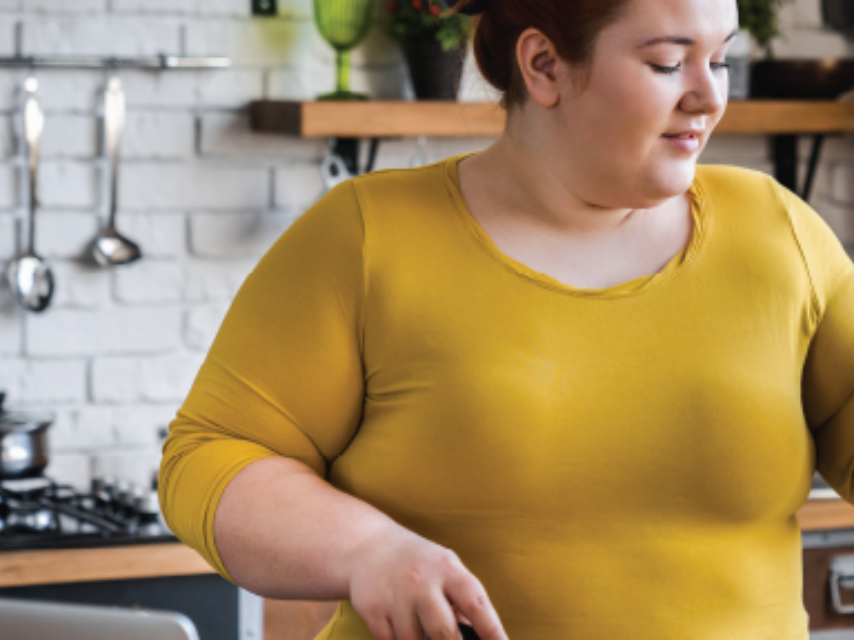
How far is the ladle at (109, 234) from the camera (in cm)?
246.0
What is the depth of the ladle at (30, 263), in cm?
244.1
